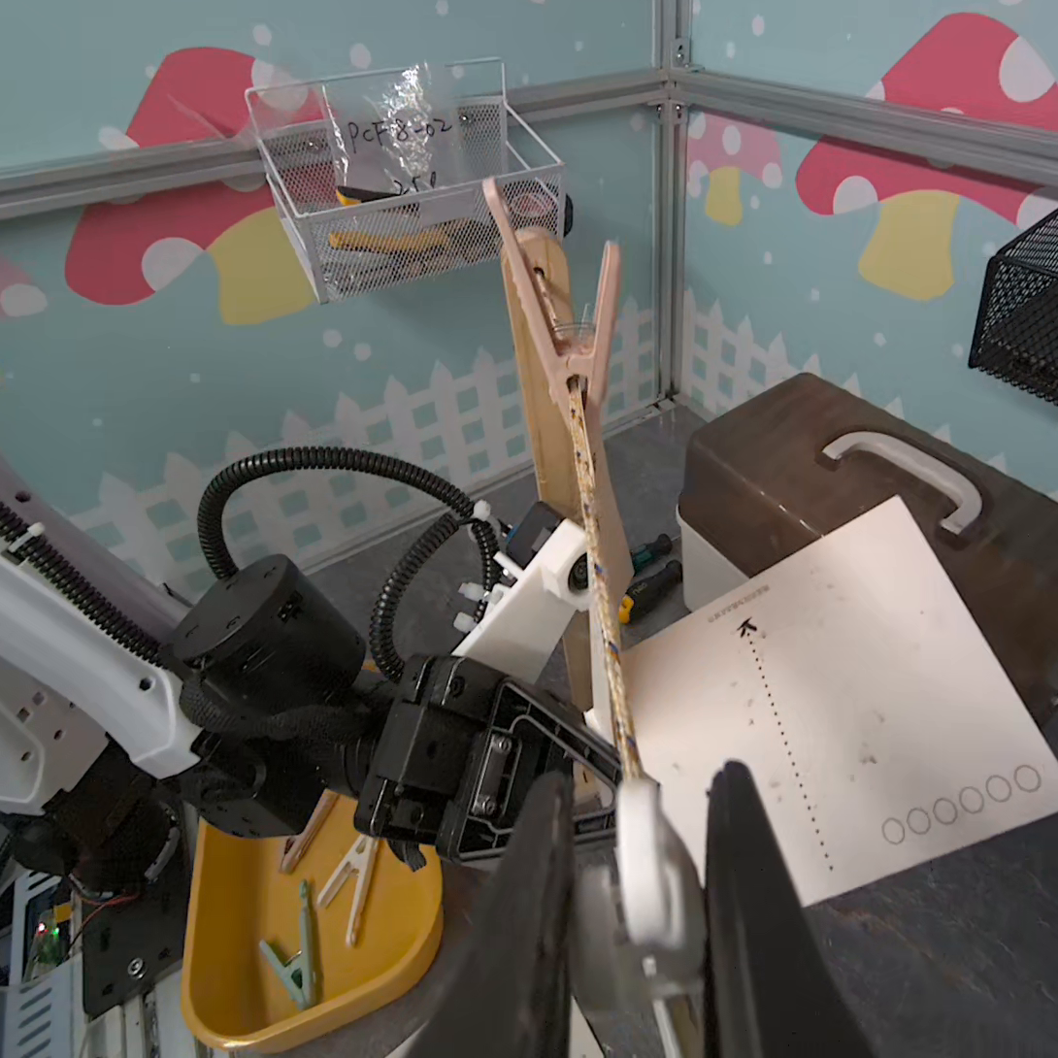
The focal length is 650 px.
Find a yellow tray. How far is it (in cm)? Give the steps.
Location: (243, 906)
Edges: (189, 922), (441, 928)
Size in pixels = sqrt((441 - 189)**2 + (928 - 922)**2) = 252 px
Actual size ~ 17.7 cm
Depth = focal length * actual size / size in pixels = 650 * 17.7 / 252 = 45.7 cm
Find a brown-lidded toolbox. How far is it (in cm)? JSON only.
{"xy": [799, 457], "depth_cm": 55.5}
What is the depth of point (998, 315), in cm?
42.2
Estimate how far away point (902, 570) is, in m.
0.225
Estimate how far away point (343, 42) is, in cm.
61.6
